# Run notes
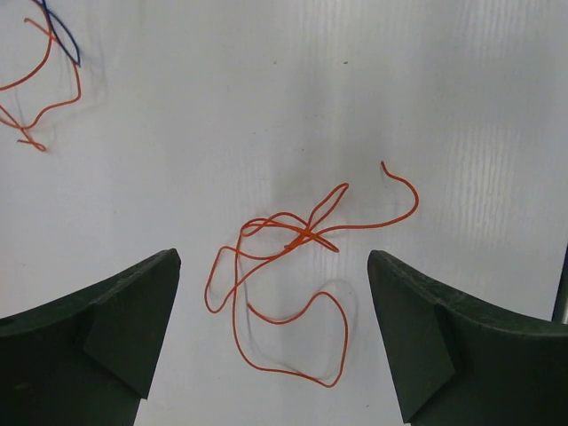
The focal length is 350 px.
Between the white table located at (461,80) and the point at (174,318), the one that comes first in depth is the white table located at (461,80).
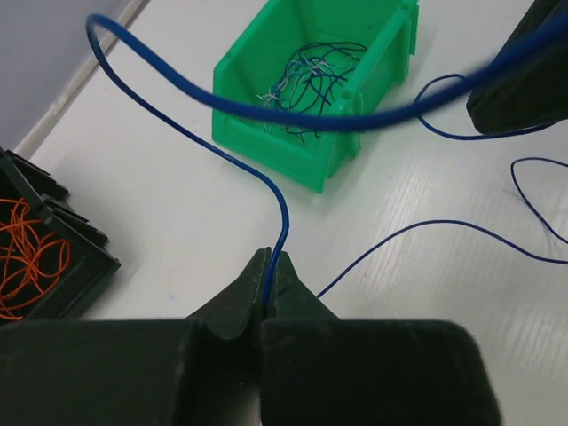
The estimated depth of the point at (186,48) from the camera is 16.8 inches.
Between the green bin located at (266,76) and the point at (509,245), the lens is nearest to the point at (509,245).
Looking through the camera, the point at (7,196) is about 14.2 inches away.
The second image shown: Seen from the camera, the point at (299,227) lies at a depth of 11.7 inches.
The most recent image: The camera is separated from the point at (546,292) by 9.1 inches.
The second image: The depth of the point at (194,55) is 16.4 inches.
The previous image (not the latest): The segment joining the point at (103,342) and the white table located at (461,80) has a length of 8.3 inches.
